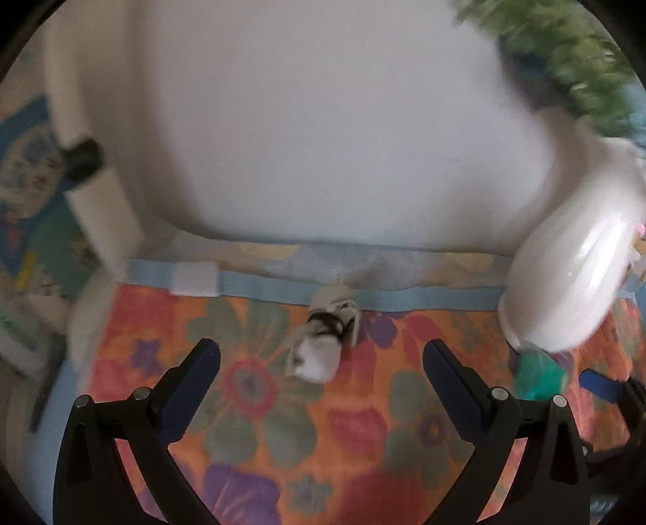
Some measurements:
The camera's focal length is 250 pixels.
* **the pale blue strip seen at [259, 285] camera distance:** 17.9 centimetres
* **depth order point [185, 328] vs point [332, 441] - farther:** point [185, 328]
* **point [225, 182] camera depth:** 18.5 centimetres
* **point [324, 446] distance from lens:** 11.4 centimetres
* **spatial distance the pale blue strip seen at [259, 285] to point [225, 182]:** 8.9 centimetres
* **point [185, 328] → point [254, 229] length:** 11.1 centimetres
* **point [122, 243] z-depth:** 15.5 centimetres
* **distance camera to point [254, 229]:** 22.1 centimetres
